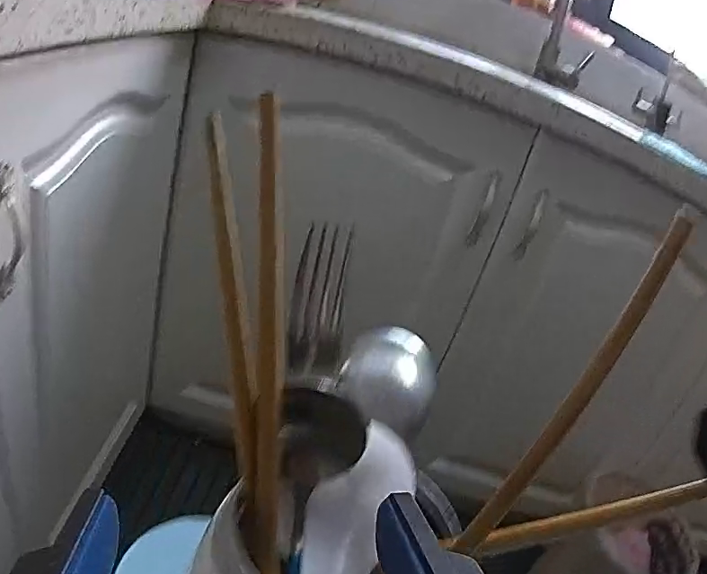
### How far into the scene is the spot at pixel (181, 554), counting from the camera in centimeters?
27

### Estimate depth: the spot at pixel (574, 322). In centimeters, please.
81

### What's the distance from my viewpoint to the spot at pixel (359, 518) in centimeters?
18

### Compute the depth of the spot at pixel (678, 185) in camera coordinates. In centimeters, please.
67

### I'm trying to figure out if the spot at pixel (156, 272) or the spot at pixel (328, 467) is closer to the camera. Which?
spot at pixel (328, 467)

